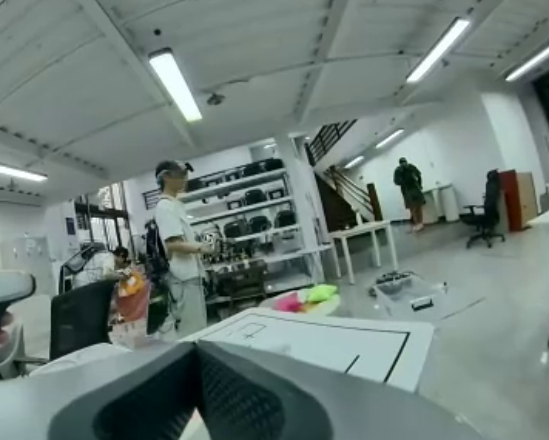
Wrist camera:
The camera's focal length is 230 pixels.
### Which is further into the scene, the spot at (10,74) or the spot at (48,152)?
the spot at (48,152)

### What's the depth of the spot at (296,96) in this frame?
11.4 ft

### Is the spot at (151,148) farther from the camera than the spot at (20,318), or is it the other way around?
the spot at (151,148)

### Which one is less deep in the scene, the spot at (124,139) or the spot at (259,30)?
the spot at (259,30)

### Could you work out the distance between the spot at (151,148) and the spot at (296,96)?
8.3 ft

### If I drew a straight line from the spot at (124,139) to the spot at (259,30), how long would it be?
7.9 ft

